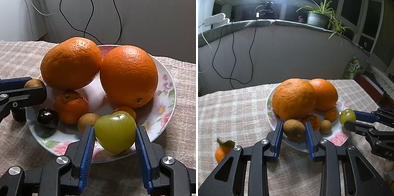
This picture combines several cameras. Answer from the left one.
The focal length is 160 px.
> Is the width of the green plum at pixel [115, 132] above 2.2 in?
no
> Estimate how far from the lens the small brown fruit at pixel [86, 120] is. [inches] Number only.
6.1
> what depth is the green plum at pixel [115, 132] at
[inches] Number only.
4.3
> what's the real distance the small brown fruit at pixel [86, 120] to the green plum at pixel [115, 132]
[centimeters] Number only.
5.3
